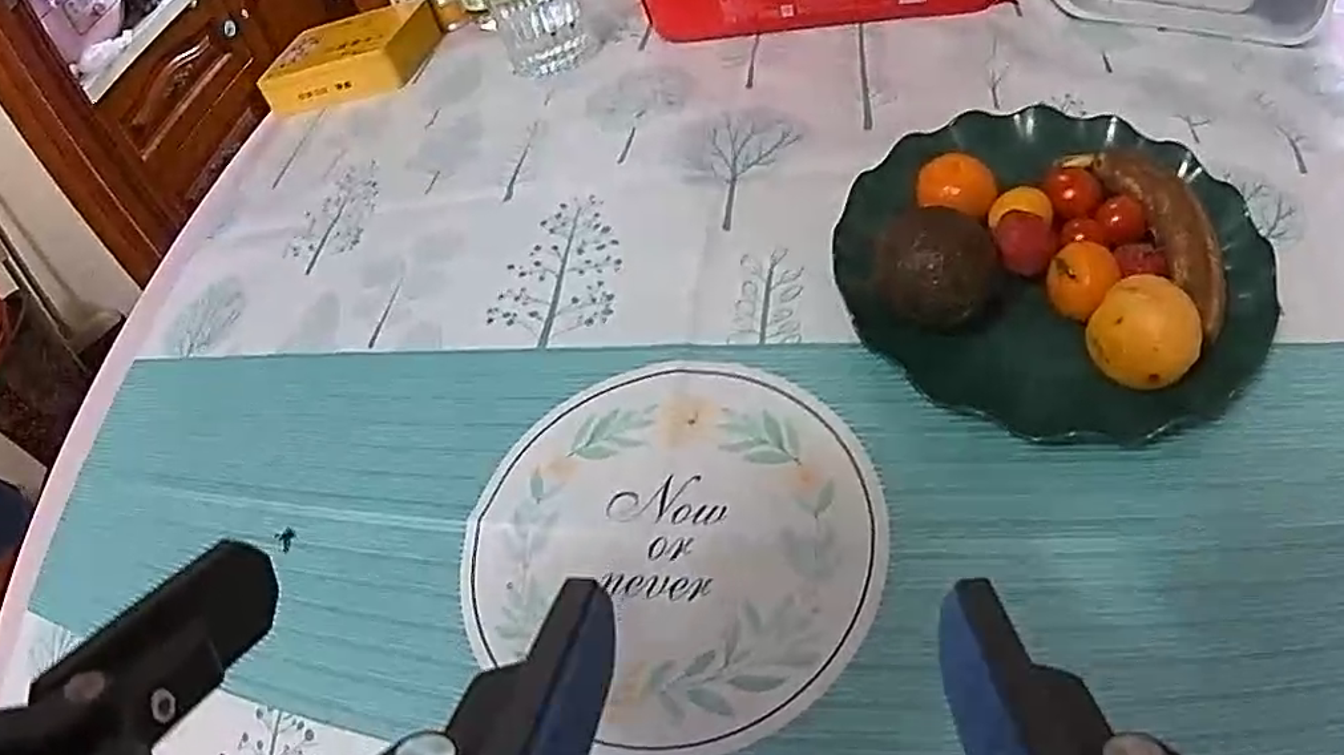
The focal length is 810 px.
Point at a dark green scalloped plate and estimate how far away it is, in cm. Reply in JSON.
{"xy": [1050, 390], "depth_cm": 37.6}
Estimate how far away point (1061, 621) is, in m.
0.318
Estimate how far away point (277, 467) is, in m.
0.431
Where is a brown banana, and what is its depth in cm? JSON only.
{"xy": [1169, 238], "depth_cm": 38.9}
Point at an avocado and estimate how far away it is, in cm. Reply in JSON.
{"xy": [939, 266], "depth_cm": 37.1}
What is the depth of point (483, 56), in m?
0.684
